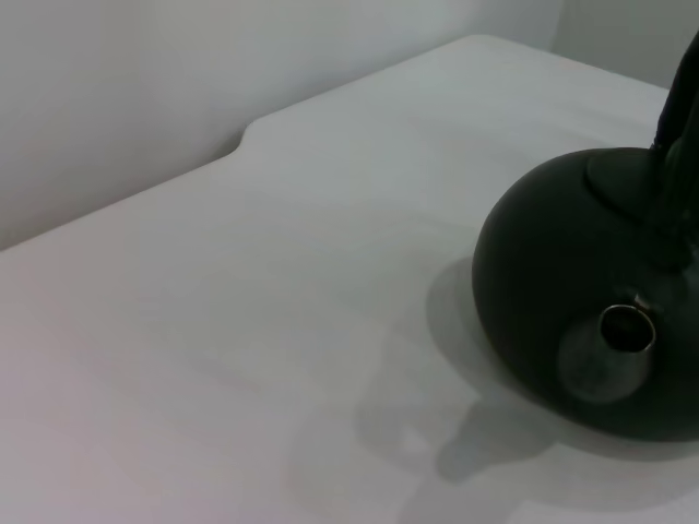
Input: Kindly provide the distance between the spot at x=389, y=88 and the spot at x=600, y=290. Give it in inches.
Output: 14.7 inches
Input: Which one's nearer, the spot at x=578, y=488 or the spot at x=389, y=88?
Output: the spot at x=578, y=488
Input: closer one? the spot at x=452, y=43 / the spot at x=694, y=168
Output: the spot at x=694, y=168
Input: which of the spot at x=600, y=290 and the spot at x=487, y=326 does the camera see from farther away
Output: the spot at x=487, y=326
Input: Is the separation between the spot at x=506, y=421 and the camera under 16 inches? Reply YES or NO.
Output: YES
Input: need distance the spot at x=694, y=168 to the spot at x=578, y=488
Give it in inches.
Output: 4.7 inches
